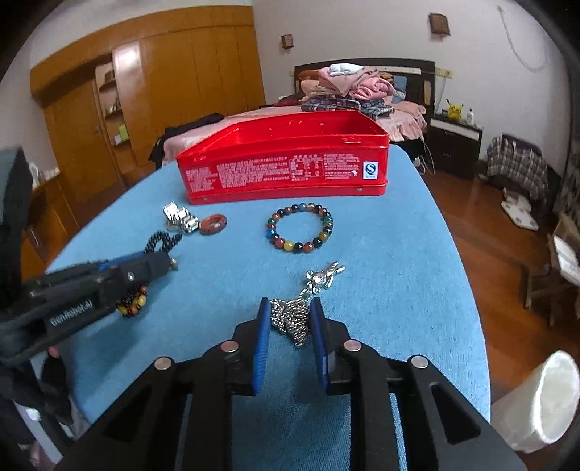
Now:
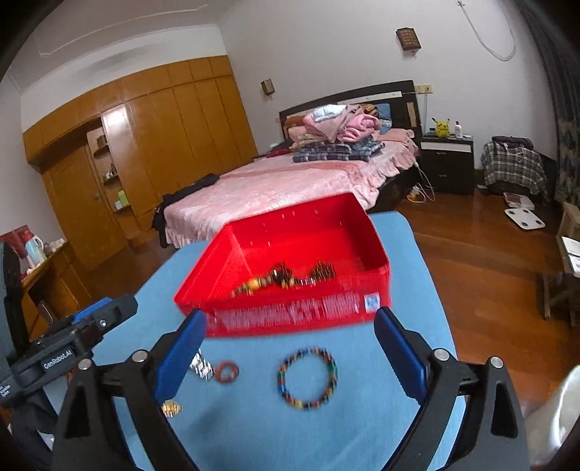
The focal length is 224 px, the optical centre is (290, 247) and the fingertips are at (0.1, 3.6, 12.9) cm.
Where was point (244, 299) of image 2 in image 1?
[248, 146]
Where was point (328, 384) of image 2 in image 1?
[323, 231]
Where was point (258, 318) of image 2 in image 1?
[257, 173]
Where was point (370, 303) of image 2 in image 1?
[368, 172]
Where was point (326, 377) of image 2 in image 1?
[320, 226]
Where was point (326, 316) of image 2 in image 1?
[325, 176]
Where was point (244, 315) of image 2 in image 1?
[244, 168]
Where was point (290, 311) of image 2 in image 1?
[290, 166]
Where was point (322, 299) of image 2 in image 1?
[324, 157]
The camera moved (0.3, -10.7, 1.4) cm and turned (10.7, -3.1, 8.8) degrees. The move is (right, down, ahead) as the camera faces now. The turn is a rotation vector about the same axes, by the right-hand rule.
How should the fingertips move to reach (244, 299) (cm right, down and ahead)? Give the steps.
In image 1: (248, 146)
Lens distortion: too large to triangulate
Estimated depth ≈ 21.3 cm
Right of the camera ≈ -4.5 cm
Down from the camera ≈ 5.2 cm
Offset = (right, down, depth) - fingertips = (-4.5, 5.2, 21.3) - (0.1, 3.6, 12.9) = (-4.6, 1.6, 8.4) cm
If I closed now, would that point be between the fingertips? no
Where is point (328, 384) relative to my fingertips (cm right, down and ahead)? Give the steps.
In image 1: (323, 231)
Lens distortion: too large to triangulate
Estimated depth ≈ 16.8 cm
Right of the camera ≈ 3.4 cm
Down from the camera ≈ 12.1 cm
Offset = (right, down, depth) - fingertips = (3.4, 12.1, 16.8) - (0.1, 3.6, 12.9) = (3.3, 8.5, 3.9) cm
If I closed now, would that point be between the fingertips? no
